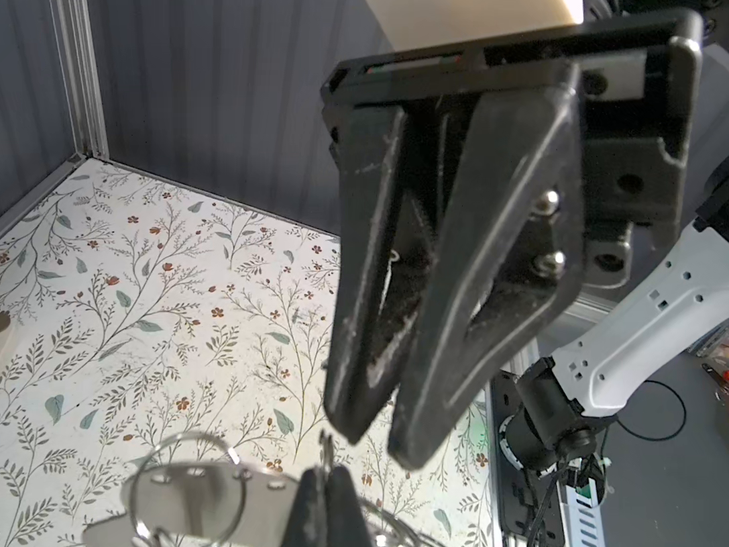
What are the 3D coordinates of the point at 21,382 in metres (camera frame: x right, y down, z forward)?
(-0.386, 0.113, 0.480)

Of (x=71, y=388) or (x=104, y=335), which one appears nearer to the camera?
(x=71, y=388)

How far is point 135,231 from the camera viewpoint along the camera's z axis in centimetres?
66.0

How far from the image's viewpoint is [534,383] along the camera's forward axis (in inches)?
20.62

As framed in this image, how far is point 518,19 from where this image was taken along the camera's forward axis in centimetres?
12.1

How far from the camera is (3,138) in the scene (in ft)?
1.925

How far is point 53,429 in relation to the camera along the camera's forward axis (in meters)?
0.464

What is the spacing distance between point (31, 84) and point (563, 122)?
772 mm

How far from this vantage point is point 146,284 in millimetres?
607

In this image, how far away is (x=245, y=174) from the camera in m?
0.778

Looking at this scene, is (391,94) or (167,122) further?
(167,122)

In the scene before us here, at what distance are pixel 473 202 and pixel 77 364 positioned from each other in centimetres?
55.7

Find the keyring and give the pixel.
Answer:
(194, 503)

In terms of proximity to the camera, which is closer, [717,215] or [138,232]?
[717,215]

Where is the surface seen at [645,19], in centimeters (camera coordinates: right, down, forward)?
(6.6, -5.7, 11.0)

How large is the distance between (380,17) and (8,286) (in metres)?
0.630

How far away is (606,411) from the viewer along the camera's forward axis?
493 mm

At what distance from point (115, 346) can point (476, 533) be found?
0.464 m
